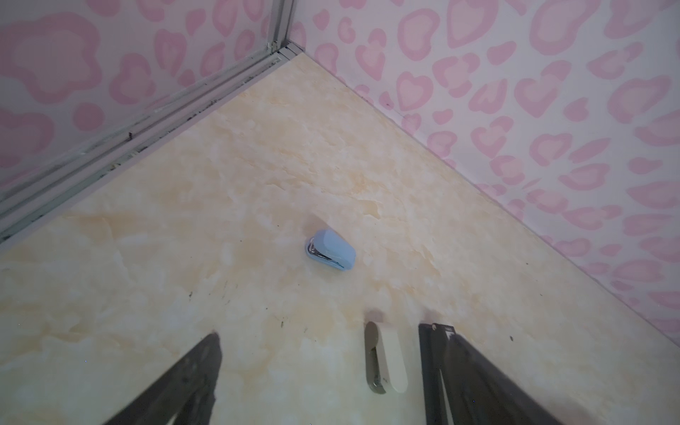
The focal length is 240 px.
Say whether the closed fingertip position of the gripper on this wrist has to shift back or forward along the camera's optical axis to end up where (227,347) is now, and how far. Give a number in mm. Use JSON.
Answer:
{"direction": "forward", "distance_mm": 133}

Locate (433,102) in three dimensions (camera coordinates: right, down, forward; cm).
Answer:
(20.6, -20.5, 47.7)

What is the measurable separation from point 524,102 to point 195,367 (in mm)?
559

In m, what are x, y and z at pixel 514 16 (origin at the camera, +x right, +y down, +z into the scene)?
(0.275, -0.274, 0.356)

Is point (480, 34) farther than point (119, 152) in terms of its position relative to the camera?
Yes

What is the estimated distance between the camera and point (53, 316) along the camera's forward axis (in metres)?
0.192

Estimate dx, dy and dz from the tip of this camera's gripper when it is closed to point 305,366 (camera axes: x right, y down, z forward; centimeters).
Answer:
(-2.5, 9.9, 15.1)

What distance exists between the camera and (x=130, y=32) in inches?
10.87

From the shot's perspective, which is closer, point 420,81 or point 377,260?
point 377,260

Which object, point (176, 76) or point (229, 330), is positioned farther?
point (176, 76)

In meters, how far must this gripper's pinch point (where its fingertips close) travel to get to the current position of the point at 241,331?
0.179

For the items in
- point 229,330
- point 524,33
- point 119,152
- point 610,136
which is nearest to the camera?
point 229,330

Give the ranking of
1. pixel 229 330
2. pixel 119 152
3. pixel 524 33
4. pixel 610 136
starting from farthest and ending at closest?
1. pixel 610 136
2. pixel 524 33
3. pixel 119 152
4. pixel 229 330

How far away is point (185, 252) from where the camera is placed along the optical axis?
0.249m

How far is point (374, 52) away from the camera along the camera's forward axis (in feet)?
1.527

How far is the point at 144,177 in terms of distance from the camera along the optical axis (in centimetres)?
26.6

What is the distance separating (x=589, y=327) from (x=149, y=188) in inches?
29.80

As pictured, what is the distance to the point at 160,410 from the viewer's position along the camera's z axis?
0.207ft

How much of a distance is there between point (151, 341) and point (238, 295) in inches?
3.06

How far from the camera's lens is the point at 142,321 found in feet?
0.696

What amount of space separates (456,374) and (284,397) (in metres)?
0.200

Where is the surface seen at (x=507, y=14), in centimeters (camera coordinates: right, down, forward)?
(26.7, -27.8, 35.8)

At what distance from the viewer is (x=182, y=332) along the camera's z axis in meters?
0.219

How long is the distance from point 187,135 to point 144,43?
115 millimetres

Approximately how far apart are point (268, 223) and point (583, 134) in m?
0.543

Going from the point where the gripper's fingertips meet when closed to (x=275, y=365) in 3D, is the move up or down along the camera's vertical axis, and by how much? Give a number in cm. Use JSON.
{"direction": "down", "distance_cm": 9.2}

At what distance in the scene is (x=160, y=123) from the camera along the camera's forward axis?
0.331 m
